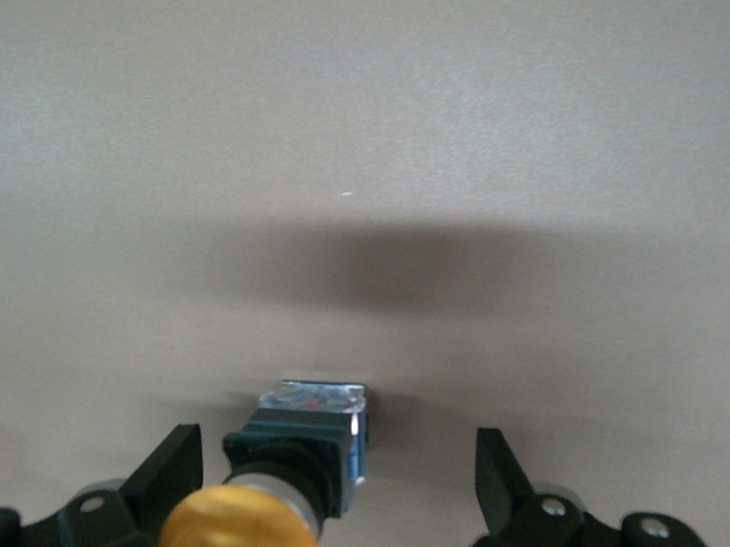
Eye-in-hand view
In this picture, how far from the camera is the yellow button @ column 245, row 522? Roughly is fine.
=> 10 cm
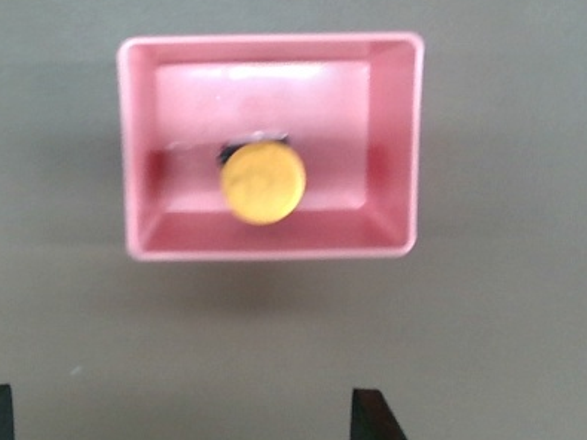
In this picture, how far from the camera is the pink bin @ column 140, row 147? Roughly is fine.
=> 29 cm
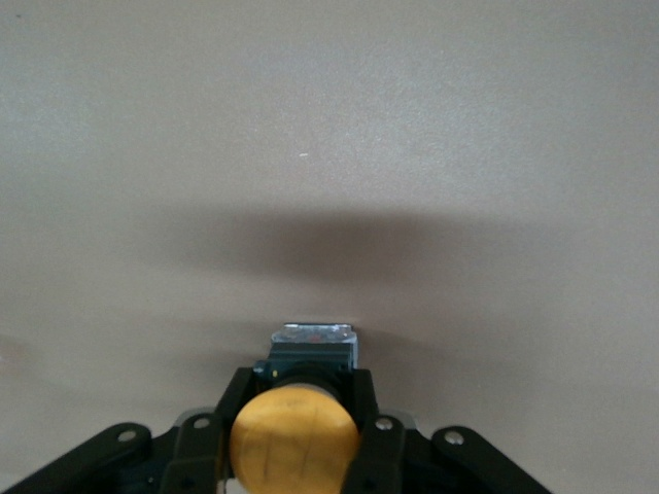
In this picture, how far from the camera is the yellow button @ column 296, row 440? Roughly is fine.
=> 11 cm
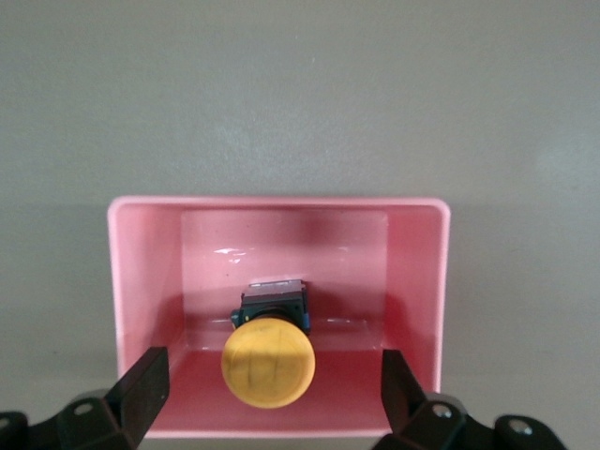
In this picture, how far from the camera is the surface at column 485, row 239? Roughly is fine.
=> 23 cm
